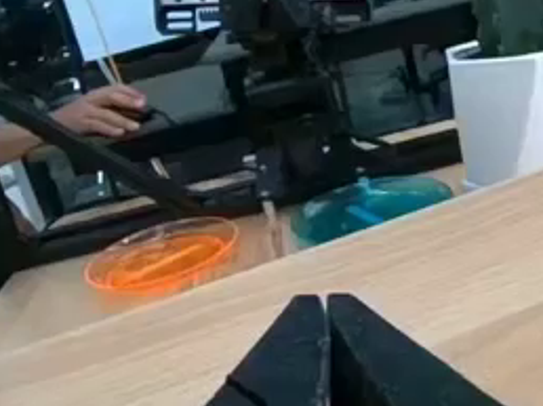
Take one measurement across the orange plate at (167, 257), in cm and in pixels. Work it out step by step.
True size ≈ 15.7 cm
Edges: (90, 284), (236, 235)
Size in the image = √((236 - 90)² + (284 - 235)²) = 154 px
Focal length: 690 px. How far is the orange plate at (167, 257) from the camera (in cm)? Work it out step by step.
Depth = focal length × true size / size in the image = 690 × 15.7 / 154 = 70.3 cm
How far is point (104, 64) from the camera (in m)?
3.74
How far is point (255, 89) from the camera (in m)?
0.73
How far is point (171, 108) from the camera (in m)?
1.23
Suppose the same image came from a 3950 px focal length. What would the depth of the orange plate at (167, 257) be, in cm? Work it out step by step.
Depth = focal length × true size / size in the image = 3950 × 15.7 / 154 = 402.7 cm
